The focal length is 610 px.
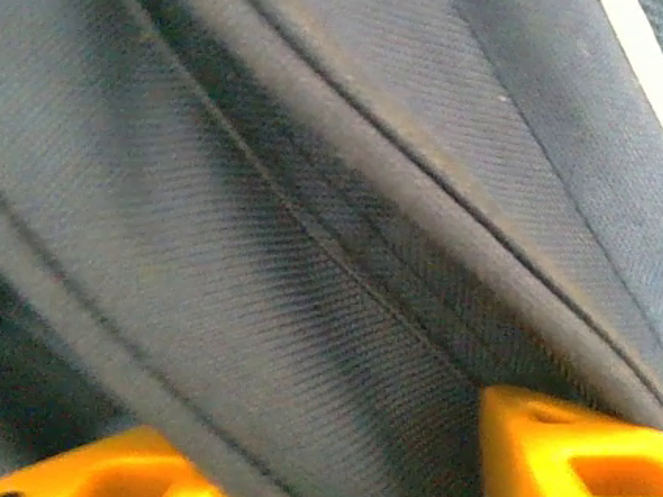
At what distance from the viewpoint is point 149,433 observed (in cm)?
8.2

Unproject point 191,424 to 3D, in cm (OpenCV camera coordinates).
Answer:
(-1.7, 2.1, 7.8)

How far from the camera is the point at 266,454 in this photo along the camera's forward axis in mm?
81

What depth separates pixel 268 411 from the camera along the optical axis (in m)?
0.082

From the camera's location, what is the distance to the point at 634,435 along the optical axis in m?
0.073

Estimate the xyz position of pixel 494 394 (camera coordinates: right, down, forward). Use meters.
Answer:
(0.023, 0.021, 0.088)

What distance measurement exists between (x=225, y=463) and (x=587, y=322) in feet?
0.151

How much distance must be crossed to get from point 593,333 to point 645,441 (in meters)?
0.013

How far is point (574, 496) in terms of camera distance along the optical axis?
0.205 feet

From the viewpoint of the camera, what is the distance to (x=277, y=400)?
0.083 m

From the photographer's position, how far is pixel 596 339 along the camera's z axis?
0.074 meters

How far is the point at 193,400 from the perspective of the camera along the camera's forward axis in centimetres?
7.8

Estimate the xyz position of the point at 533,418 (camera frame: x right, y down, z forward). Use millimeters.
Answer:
(27, 22, 81)

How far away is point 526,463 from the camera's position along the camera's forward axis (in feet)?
0.230
